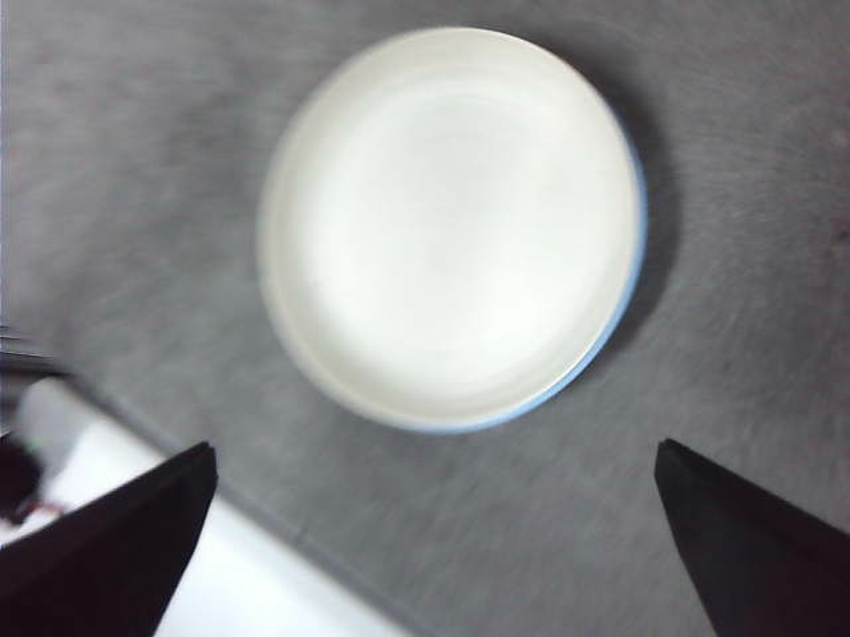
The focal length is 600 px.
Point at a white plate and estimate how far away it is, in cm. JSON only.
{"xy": [453, 215], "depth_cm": 32.3}
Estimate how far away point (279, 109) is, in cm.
40.7
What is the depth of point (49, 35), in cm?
55.8
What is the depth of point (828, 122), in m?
0.251
